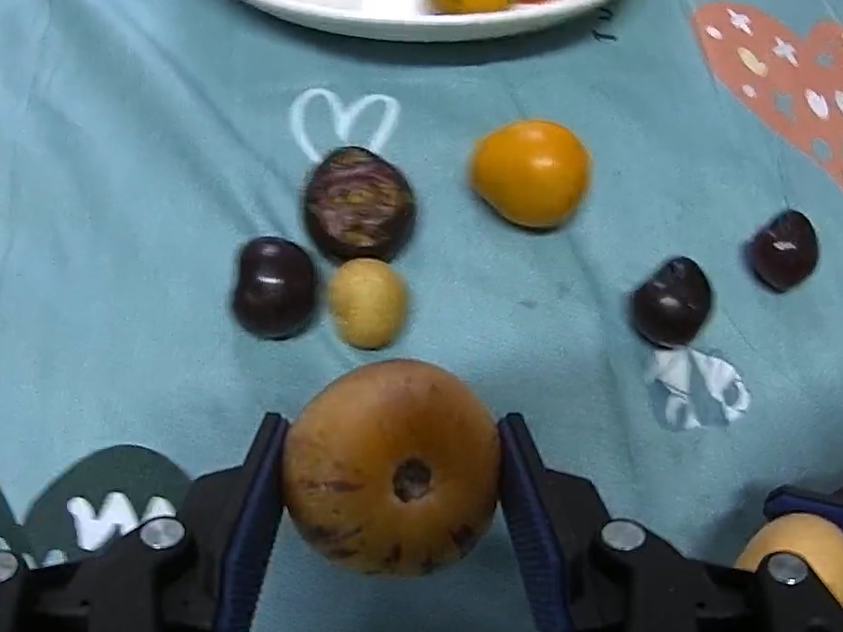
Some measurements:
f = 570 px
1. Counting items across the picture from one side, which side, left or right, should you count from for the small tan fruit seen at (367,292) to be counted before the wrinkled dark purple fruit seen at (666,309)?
Left
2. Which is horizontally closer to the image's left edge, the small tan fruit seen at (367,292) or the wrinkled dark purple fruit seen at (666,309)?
The small tan fruit
